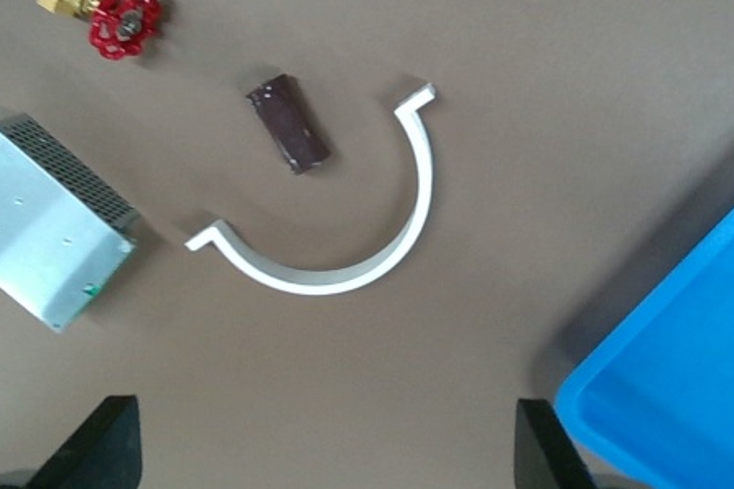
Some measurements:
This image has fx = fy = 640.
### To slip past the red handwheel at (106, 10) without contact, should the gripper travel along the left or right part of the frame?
right

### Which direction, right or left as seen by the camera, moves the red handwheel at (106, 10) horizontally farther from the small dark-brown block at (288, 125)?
left

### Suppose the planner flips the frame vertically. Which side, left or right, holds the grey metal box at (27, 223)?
left

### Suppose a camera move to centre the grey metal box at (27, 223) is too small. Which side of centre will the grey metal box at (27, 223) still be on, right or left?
left

